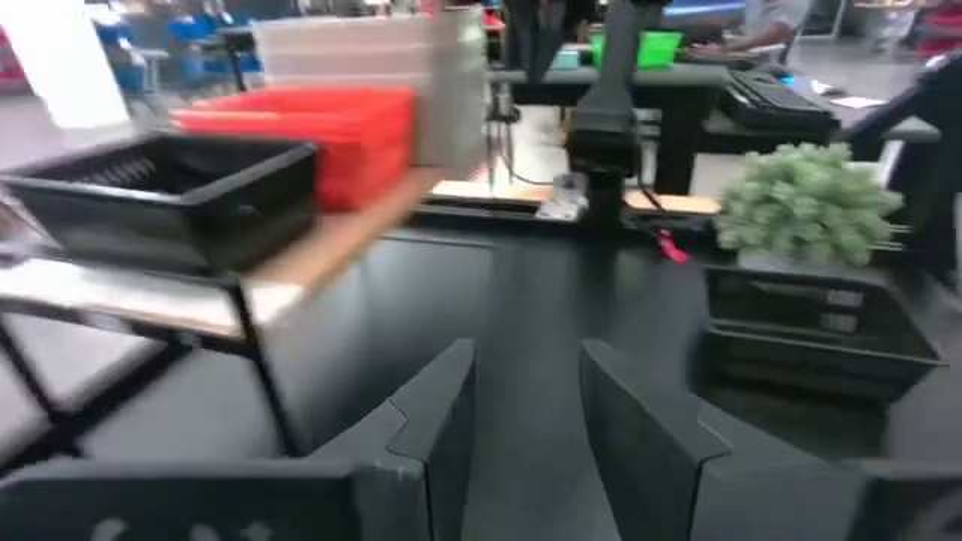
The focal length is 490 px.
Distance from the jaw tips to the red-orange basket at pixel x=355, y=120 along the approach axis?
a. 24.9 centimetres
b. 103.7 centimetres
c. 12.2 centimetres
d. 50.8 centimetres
a
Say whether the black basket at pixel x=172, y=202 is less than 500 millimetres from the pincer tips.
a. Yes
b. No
a
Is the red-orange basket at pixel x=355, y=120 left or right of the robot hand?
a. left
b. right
a
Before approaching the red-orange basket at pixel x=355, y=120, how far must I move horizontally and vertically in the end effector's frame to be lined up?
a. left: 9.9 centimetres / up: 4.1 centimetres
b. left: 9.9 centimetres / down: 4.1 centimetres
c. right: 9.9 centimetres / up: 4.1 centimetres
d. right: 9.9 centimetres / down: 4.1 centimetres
a
